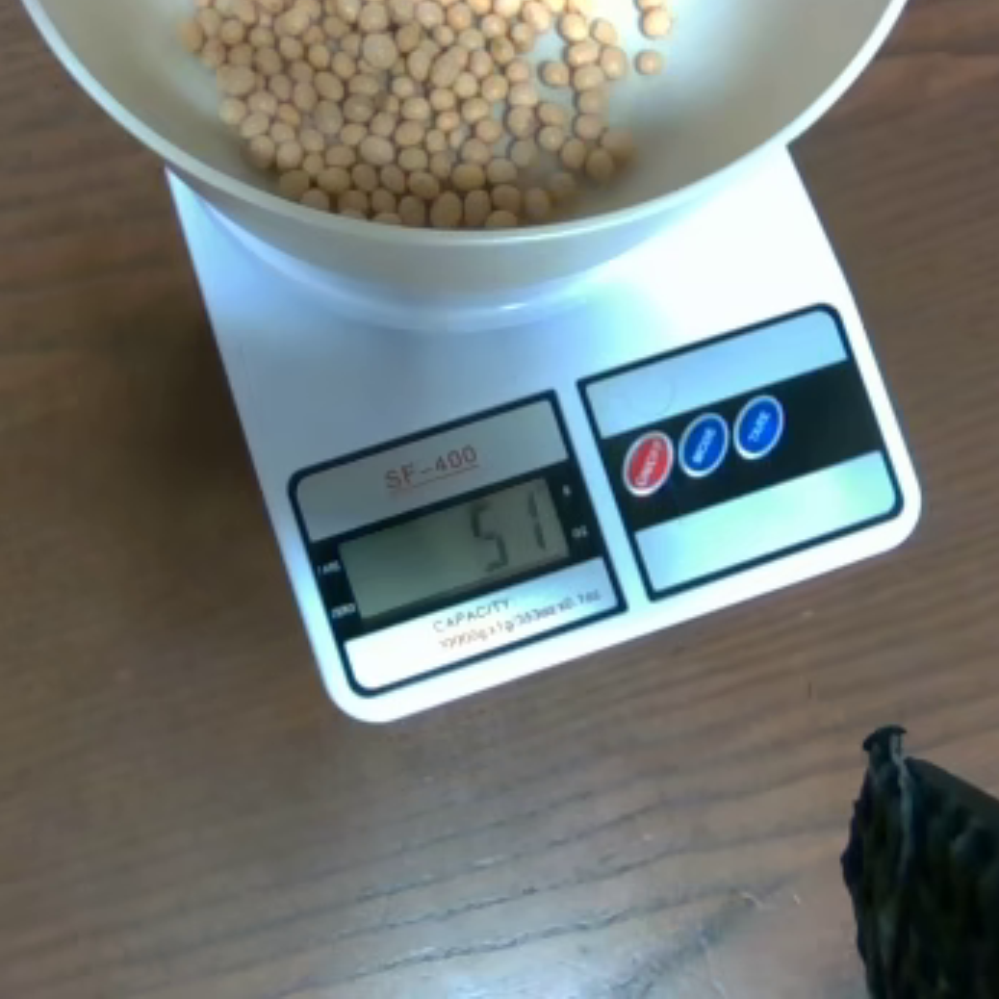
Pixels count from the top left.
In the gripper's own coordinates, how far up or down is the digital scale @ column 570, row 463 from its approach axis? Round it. down by 2cm
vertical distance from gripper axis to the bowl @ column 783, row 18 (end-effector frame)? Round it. up by 7cm
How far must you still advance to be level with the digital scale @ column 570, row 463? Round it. roughly 13cm
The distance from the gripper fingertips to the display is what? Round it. roughly 13cm
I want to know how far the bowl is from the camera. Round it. roughly 19cm
